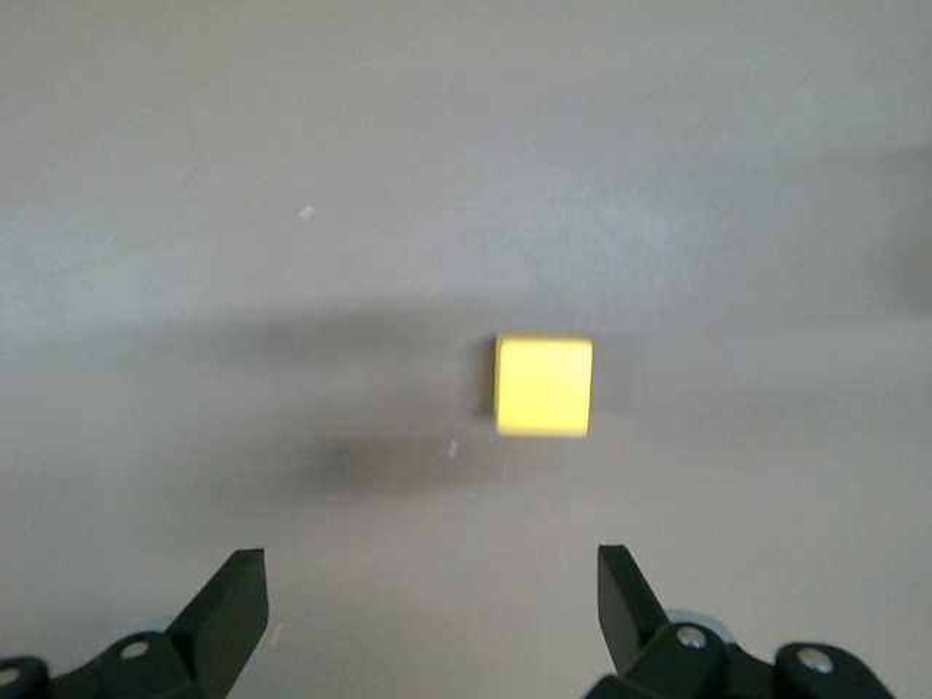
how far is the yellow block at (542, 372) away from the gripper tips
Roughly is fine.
6 in.
